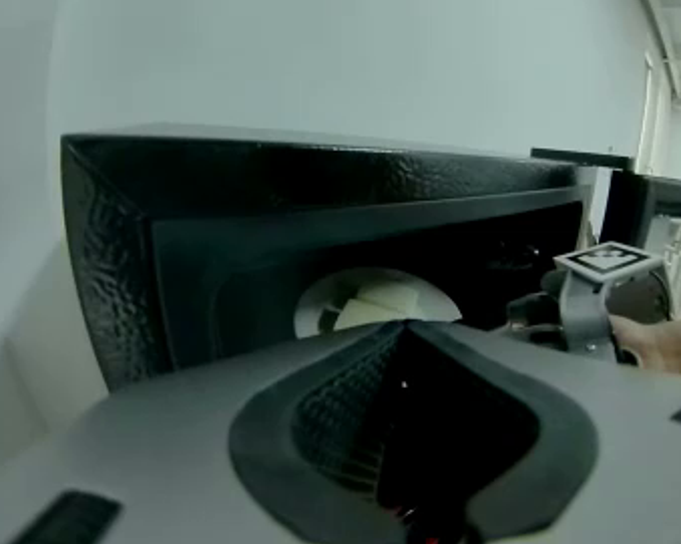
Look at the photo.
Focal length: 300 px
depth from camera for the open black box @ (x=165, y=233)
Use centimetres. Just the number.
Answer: 8.3
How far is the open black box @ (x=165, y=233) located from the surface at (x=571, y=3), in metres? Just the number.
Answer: 1.778
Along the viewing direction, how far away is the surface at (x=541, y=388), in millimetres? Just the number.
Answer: 61
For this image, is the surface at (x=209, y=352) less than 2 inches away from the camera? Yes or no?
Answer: no
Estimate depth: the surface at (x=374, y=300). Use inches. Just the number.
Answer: 11.5
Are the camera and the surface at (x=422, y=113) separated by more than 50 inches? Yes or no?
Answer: no
